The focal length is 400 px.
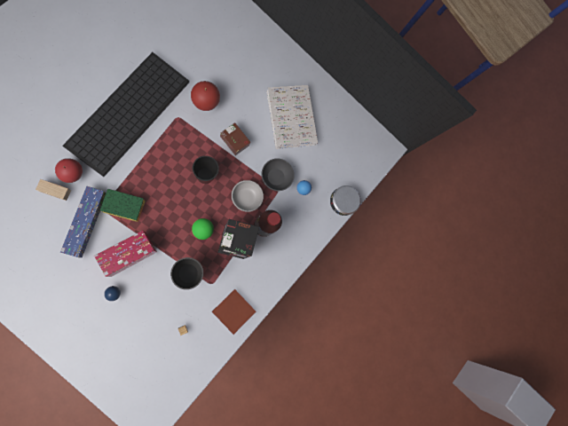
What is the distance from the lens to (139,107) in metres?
1.082

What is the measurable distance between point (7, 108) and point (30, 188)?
22.1 cm

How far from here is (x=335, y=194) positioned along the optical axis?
3.741ft

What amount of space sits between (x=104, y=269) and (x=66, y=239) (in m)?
0.128

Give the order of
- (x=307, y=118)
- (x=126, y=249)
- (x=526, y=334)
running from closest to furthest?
(x=126, y=249), (x=307, y=118), (x=526, y=334)

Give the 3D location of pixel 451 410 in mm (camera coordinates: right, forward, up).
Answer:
(794, 1895, -936)

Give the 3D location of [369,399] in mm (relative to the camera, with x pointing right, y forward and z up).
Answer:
(392, 1824, -853)

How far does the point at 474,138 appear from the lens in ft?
7.042

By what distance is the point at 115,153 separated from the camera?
1.051 m

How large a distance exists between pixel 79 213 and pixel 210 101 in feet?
1.457

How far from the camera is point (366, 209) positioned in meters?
1.959

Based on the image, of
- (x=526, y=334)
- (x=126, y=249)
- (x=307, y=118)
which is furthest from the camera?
(x=526, y=334)

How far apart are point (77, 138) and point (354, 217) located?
1282 millimetres

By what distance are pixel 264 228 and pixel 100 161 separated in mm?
468

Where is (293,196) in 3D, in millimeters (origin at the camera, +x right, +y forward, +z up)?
(27, 1150, 48)

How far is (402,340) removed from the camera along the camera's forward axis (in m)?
1.898

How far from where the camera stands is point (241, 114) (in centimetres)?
115.5

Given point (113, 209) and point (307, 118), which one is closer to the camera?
point (113, 209)

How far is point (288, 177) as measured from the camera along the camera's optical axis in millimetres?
1142

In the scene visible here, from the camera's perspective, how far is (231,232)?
2.962ft

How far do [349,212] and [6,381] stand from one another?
1.487 metres

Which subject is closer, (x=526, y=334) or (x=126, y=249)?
(x=126, y=249)
